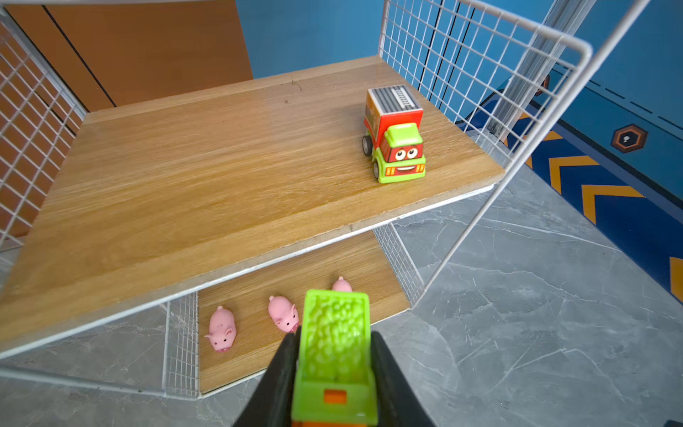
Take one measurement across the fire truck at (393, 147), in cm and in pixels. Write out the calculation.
Physical span ≈ 5.6 cm
Opposite edges: (390, 86), (395, 182)
Apparent span = √((395 − 390)² + (182 − 86)²) = 96 px
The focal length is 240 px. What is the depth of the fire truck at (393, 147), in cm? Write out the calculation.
Distance from the camera = focal length × physical span ÷ apparent span = 240 × 5.6 ÷ 96 = 14.0 cm
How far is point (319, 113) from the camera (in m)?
0.205
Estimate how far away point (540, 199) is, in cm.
48.0
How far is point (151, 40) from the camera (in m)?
0.313
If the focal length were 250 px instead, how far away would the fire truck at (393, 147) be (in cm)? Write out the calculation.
Distance from the camera = focal length × physical span ÷ apparent span = 250 × 5.6 ÷ 96 = 14.6 cm
